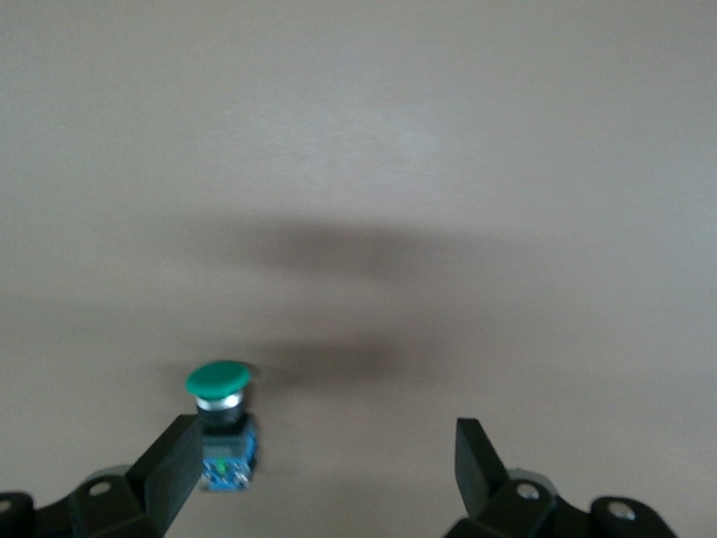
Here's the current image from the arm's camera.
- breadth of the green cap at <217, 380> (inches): 1.4
